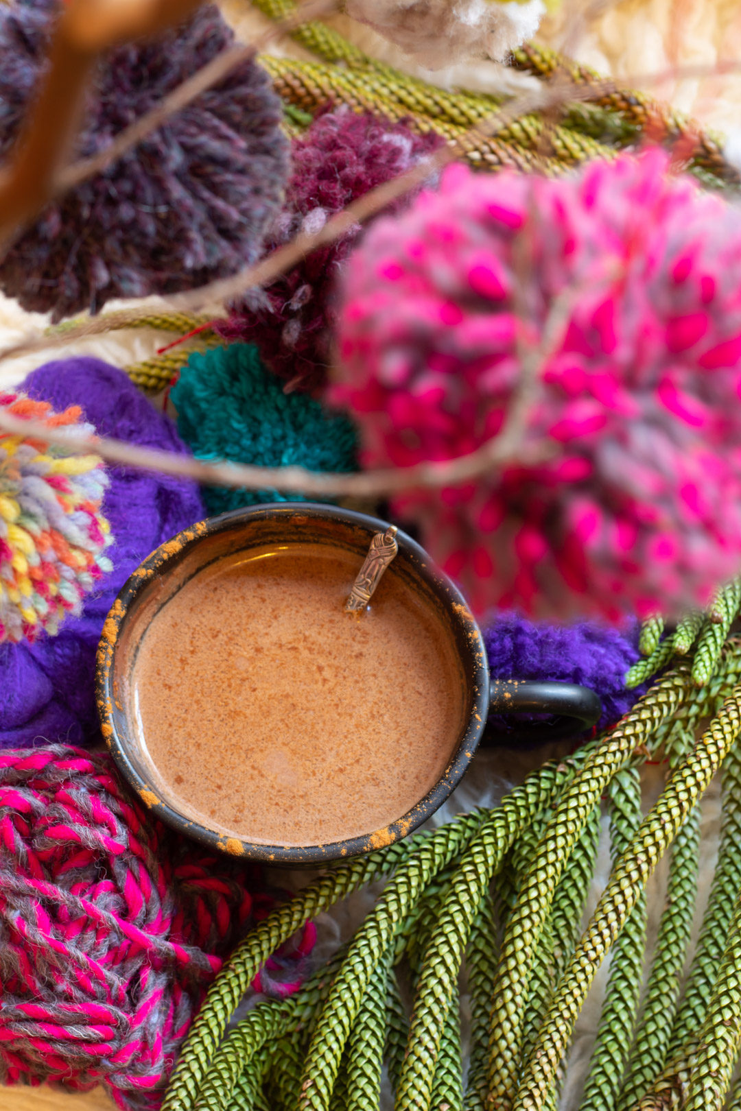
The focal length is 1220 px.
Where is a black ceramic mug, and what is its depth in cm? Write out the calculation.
Pixel: (260, 535)
Endpoints: (100, 649), (487, 669)
Apparent size = √((487 - 100)² + (669 - 649)²) = 388 px
Physical size ≈ 9.1 cm
Depth = focal length · physical size / apparent size = 1220 · 9.1 / 388 = 28.6 cm
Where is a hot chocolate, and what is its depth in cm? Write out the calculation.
Pixel: (296, 697)
Endpoints: (129, 684), (462, 717)
Apparent size = √((462 - 129)² + (717 - 684)²) = 335 px
Physical size ≈ 8.0 cm
Depth = focal length · physical size / apparent size = 1220 · 8.0 / 335 = 29.1 cm
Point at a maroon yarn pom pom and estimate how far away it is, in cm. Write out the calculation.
Pixel: (308, 207)
Endpoints: (270, 367), (368, 114)
Apparent size = √((368 - 270)² + (367 - 114)²) = 271 px
Physical size ≈ 6.2 cm
Depth = focal length · physical size / apparent size = 1220 · 6.2 / 271 = 27.9 cm
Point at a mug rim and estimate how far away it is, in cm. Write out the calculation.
Pixel: (245, 845)
Endpoints: (99, 654), (482, 725)
Apparent size = √((482 - 99)² + (725 - 654)²) = 390 px
Physical size ≈ 8.8 cm
Depth = focal length · physical size / apparent size = 1220 · 8.8 / 390 = 27.5 cm
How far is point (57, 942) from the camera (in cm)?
26.4
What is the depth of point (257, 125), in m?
0.231
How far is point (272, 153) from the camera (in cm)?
23.4
